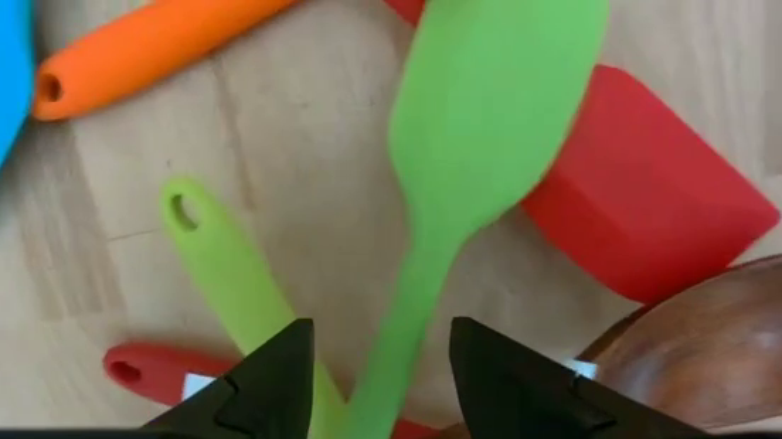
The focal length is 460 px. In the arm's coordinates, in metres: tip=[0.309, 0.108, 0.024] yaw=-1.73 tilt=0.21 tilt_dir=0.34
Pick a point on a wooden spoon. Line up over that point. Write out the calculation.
Wooden spoon: at (689, 340)
Where the gripper would land: (382, 330)
Offset right in the picture ≈ 0.075 m
Offset up in the picture ≈ -0.001 m
Picture right, in the arm's axes = (cos(yaw), sin(yaw)) = (cos(-1.73), sin(-1.73)) = (-0.159, -0.987)
Picture up, in the arm's axes = (-sin(yaw), cos(yaw)) = (0.987, -0.159)
Move = offset right * picture right + offset up * picture up = 0.075 * (-0.159, -0.987) + (-0.001) * (0.987, -0.159) = (-0.013, -0.074) m
New position = tip + move = (0.309, 0.108) + (-0.013, -0.074) = (0.296, 0.034) m
Length of the move = sqrt((-0.013)^2 + (-0.074)^2) = 0.075 m
Lined up before moving (within 0.02 m)? 0.075 >= 0.02, so no
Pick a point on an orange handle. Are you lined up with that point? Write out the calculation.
Orange handle: at (150, 51)
Where the gripper would land: (382, 330)
Offset right in the picture ≈ -0.064 m
Offset up in the picture ≈ 0.073 m
Picture right, in the arm's axes = (cos(yaw), sin(yaw)) = (cos(-1.73), sin(-1.73)) = (-0.159, -0.987)
Picture up, in the arm's axes = (-sin(yaw), cos(yaw)) = (0.987, -0.159)
Move = offset right * picture right + offset up * picture up = -0.064 * (-0.159, -0.987) + 0.073 * (0.987, -0.159) = (0.082, 0.052) m
New position = tip + move = (0.309, 0.108) + (0.082, 0.052) = (0.391, 0.160) m
Length of the move = sqrt(0.082^2 + 0.052^2) = 0.097 m
Lined up (within 0.02 m)? 0.097 >= 0.02, so no
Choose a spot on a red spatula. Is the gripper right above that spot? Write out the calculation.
Red spatula: at (648, 184)
Where the gripper would land: (382, 330)
Offset right in the picture ≈ 0.066 m
Offset up in the picture ≈ 0.037 m
Picture right, in the arm's axes = (cos(yaw), sin(yaw)) = (cos(-1.73), sin(-1.73)) = (-0.159, -0.987)
Picture up, in the arm's axes = (-sin(yaw), cos(yaw)) = (0.987, -0.159)
Move = offset right * picture right + offset up * picture up = 0.066 * (-0.159, -0.987) + 0.037 * (0.987, -0.159) = (0.026, -0.071) m
New position = tip + move = (0.309, 0.108) + (0.026, -0.071) = (0.335, 0.037) m
Length of the move = sqrt(0.026^2 + (-0.071)^2) = 0.076 m
Lined up (within 0.02 m)? 0.076 >= 0.02, so no
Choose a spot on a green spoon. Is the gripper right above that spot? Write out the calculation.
Green spoon: at (490, 98)
Where the gripper would land: (382, 330)
Offset right in the picture ≈ 0.024 m
Offset up in the picture ≈ 0.055 m
Picture right, in the arm's axes = (cos(yaw), sin(yaw)) = (cos(-1.73), sin(-1.73)) = (-0.159, -0.987)
Picture up, in the arm's axes = (-sin(yaw), cos(yaw)) = (0.987, -0.159)
Move = offset right * picture right + offset up * picture up = 0.024 * (-0.159, -0.987) + 0.055 * (0.987, -0.159) = (0.050, -0.032) m
New position = tip + move = (0.309, 0.108) + (0.050, -0.032) = (0.359, 0.076) m
Length of the move = sqrt(0.050^2 + (-0.032)^2) = 0.059 m
Lined up (within 0.02 m)? 0.059 >= 0.02, so no
